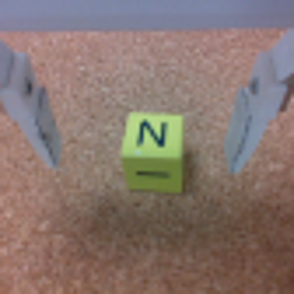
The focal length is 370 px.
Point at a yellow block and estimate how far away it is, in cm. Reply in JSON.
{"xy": [152, 155], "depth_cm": 20.8}
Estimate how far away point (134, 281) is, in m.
0.199
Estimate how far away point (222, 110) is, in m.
0.276
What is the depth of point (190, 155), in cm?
25.1
